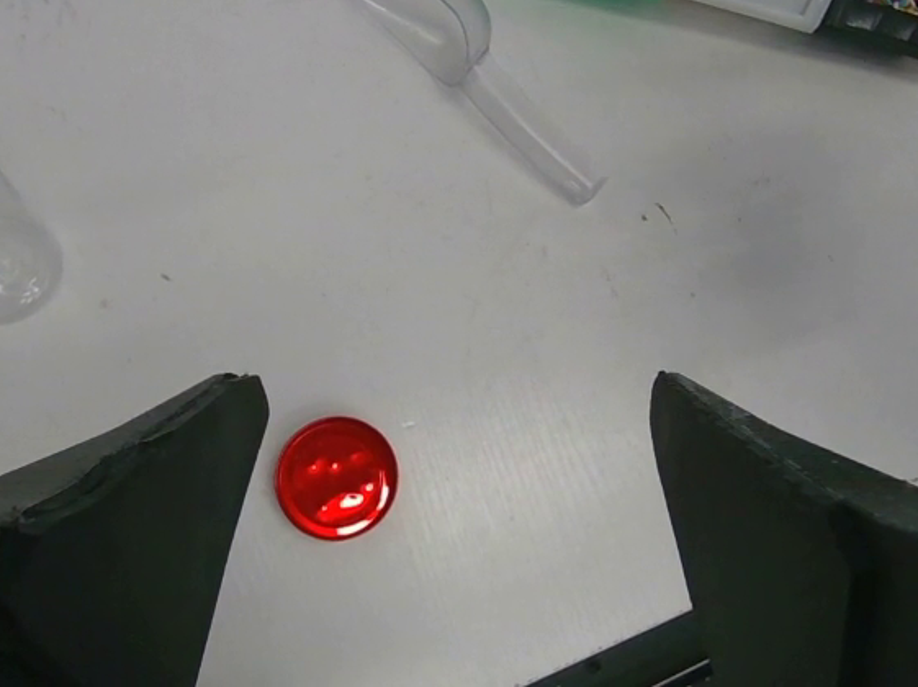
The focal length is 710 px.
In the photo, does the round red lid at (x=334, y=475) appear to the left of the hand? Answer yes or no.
Yes
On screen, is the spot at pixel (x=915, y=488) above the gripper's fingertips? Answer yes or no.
No
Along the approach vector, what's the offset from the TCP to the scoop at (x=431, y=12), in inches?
15.1 in
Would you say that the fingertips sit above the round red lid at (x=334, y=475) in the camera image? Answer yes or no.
Yes
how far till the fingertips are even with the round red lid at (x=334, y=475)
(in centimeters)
8.9 cm
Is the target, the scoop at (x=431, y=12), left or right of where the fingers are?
Left
